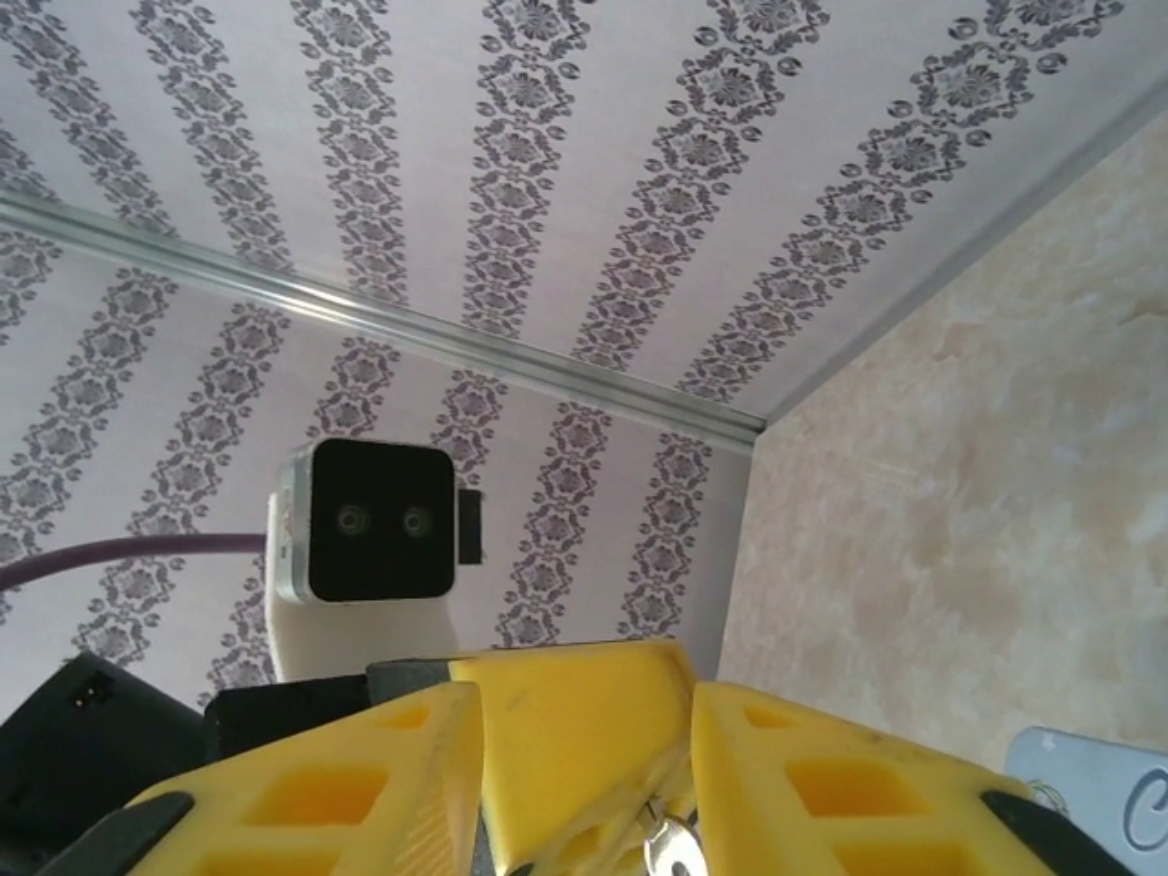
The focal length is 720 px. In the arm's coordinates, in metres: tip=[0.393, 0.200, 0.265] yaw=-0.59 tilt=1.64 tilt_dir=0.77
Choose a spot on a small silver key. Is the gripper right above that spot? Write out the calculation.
Small silver key: pixel (670, 840)
Where the gripper would land: right of the image
Gap right in the image ≈ -0.039 m
Gap up in the image ≈ 0.030 m
Image right, in the arm's axes = (cos(yaw), sin(yaw)) = (cos(-0.59), sin(-0.59)) = (0.831, -0.556)
Image up, in the arm's axes = (-sin(yaw), cos(yaw)) = (0.556, 0.831)
Move = gap right × image right + gap up × image up = -0.039 × (0.831, -0.556) + 0.030 × (0.556, 0.831) = (-0.016, 0.047) m
Goal = tip + move = (0.393, 0.200) + (-0.016, 0.047) = (0.377, 0.247) m
Length of the move = √((-0.016)² + 0.047²) = 0.050 m
Lined up (within 0.02 m)? 0.050 ≥ 0.02, so no
